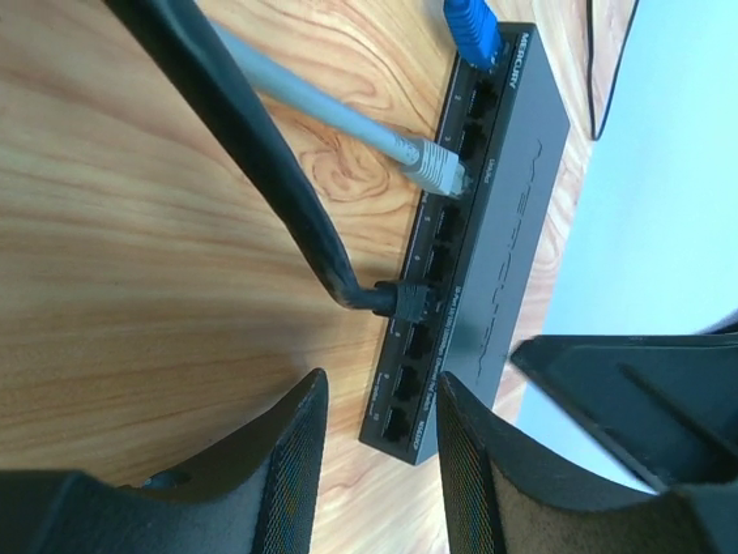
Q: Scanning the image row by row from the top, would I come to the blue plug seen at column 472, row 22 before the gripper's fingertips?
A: yes
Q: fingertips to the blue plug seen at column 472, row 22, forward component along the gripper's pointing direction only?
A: 8.1 cm
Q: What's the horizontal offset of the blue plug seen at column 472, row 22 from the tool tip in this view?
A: 2.7 cm right
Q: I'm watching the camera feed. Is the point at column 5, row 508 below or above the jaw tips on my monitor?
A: below
